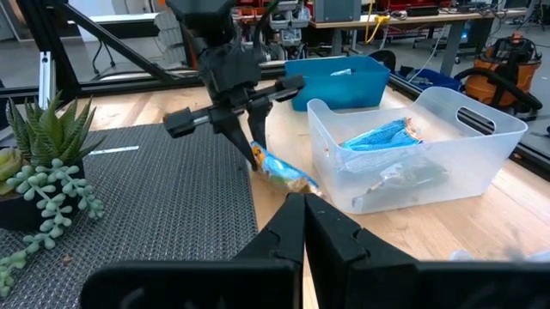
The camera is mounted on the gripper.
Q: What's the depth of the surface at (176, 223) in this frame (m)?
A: 0.28 m
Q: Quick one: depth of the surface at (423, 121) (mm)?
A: 387 mm
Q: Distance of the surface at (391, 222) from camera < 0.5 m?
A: yes
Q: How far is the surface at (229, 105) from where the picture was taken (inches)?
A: 13 in
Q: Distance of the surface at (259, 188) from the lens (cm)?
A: 33 cm
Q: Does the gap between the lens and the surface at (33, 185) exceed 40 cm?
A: no
